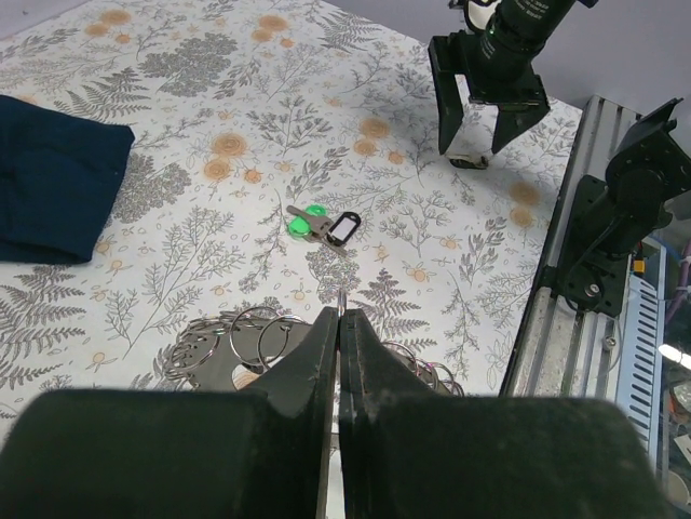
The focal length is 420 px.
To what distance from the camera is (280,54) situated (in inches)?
23.34

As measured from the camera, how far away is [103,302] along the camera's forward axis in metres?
0.356

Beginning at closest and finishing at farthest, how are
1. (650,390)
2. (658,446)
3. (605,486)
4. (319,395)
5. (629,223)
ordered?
(605,486) < (319,395) < (658,446) < (650,390) < (629,223)

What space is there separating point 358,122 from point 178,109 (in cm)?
22.0

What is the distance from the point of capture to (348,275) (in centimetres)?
40.8

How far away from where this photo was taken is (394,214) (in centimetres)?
45.9

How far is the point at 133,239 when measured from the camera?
0.393m

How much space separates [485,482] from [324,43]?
69.2cm

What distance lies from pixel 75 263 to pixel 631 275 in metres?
0.567

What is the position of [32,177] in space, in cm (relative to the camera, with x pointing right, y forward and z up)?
(-28.3, 37.2, 7.8)

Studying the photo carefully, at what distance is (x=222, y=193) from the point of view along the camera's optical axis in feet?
1.444

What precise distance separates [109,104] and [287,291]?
1.063ft

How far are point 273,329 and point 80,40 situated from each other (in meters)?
0.486

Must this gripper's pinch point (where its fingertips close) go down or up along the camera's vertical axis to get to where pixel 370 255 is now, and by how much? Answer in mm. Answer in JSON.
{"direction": "up", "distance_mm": 28}

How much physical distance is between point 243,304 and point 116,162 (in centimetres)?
19.8

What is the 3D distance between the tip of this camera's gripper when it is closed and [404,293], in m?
0.264

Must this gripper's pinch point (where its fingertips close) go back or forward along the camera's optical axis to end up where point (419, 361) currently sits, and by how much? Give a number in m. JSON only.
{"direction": "forward", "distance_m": 0.221}

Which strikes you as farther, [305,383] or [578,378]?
[578,378]

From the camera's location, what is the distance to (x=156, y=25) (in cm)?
58.7

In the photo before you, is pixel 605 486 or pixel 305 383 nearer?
pixel 605 486

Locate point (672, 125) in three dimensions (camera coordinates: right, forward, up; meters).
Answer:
(0.273, 0.350, 0.117)

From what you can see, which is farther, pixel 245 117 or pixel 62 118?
pixel 245 117

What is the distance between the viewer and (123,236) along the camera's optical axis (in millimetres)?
394

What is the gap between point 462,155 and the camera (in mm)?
531

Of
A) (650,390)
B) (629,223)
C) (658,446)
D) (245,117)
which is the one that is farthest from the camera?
(245,117)

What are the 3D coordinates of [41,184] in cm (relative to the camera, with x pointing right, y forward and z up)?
(-27.5, 37.2, 7.2)

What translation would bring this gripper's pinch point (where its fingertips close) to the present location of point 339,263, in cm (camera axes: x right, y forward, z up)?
(-0.5, 26.5, 2.0)
